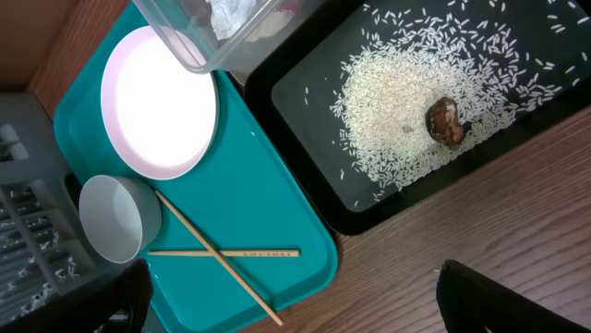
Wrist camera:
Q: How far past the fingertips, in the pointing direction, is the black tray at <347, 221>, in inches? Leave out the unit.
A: 7.4
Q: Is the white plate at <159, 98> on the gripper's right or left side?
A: left
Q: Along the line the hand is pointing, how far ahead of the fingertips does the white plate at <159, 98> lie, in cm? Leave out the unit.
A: 31.4
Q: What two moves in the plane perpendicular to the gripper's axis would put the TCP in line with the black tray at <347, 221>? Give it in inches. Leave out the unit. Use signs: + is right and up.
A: [+2.2, -4.3]
